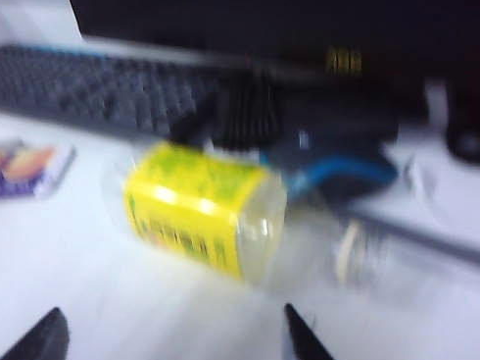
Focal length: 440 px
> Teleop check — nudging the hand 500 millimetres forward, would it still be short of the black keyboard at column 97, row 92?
nope
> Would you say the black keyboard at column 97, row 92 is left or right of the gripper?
left
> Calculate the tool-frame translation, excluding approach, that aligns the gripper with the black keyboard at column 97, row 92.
left: 125 millimetres, down: 120 millimetres
